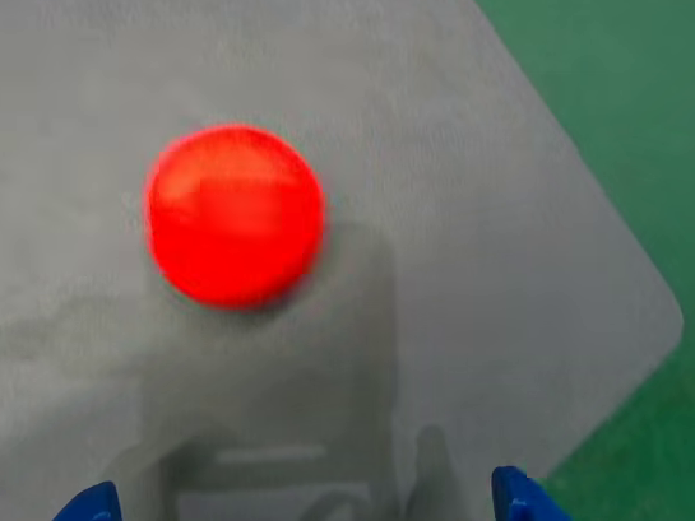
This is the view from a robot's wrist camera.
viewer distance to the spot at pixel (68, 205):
9.8 cm
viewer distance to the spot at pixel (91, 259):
9.8 cm
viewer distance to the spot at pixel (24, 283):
9.5 cm
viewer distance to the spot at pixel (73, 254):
9.8 cm
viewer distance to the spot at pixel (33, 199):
9.6 cm
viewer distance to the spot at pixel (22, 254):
9.5 cm
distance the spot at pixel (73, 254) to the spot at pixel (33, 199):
1.4 cm
